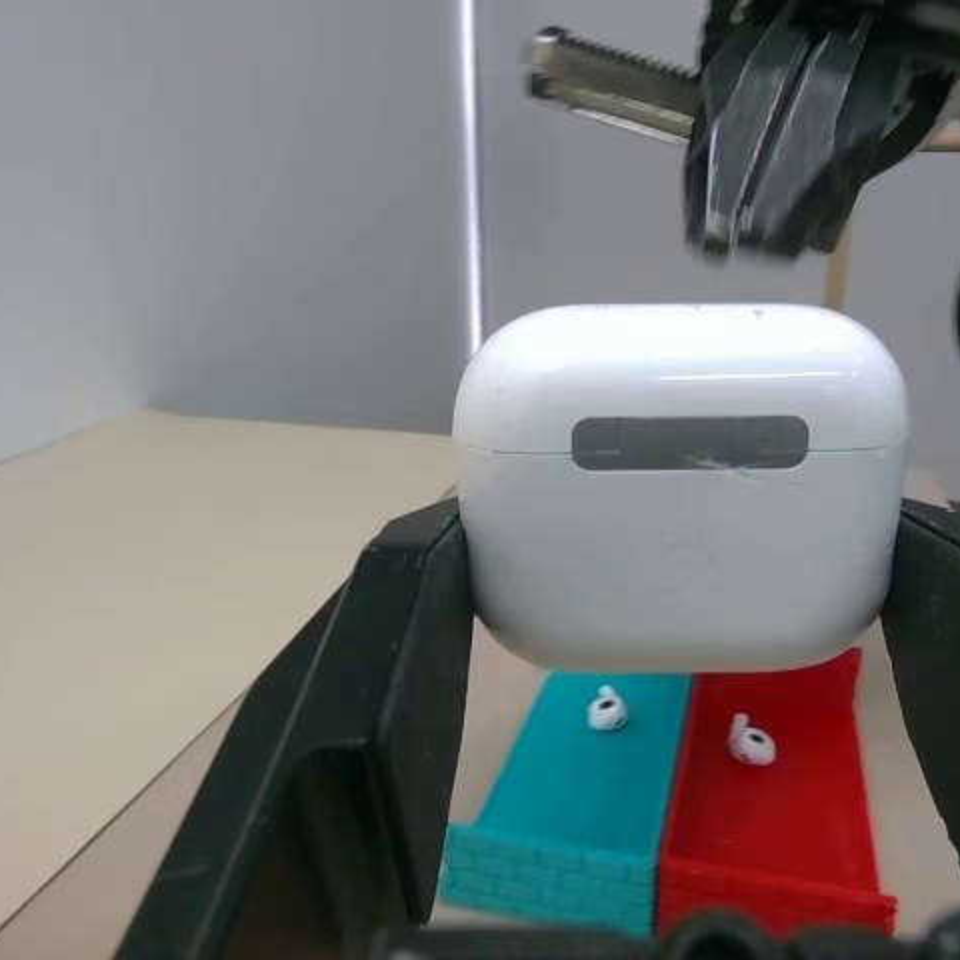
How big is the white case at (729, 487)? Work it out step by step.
True span: about 4.8 cm
Edges: (459, 491), (901, 485)
Span in pixels = sqrt((901 - 459)^2 + (491 - 485)^2) = 442 px
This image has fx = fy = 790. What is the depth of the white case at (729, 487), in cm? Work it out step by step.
Depth = focal length * true span / span in pixels = 790 * 4.8 / 442 = 8.6 cm
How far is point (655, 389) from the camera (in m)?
0.081
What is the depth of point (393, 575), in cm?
7.8
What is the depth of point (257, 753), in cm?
6.0
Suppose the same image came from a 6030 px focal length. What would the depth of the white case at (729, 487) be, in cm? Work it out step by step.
Depth = focal length * true span / span in pixels = 6030 * 4.8 / 442 = 65.5 cm
